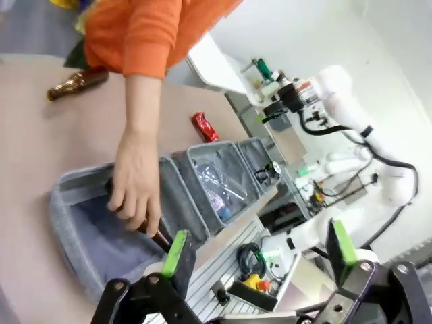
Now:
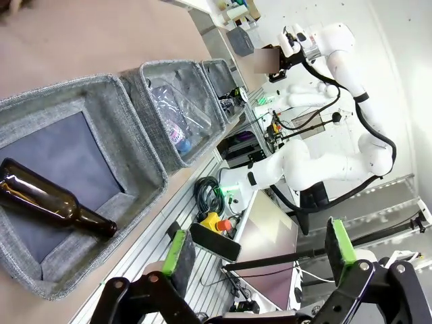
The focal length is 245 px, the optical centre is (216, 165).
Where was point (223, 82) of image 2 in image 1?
[259, 158]
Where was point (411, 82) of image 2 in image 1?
out of view
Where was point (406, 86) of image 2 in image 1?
out of view
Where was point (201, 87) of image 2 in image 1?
[238, 164]
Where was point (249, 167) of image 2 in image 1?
[287, 232]
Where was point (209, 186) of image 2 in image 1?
[251, 251]
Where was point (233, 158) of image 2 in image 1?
[279, 230]
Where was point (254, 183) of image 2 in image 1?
[293, 247]
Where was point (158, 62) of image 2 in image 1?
[201, 145]
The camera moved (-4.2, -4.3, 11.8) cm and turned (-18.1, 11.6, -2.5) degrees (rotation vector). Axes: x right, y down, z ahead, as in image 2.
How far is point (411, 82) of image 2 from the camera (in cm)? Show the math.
Match in image 1: out of view, so can't triangulate
Depth ≈ 232.4 cm
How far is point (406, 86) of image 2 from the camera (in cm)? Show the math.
Match in image 1: out of view, so can't triangulate
Depth ≈ 246.1 cm
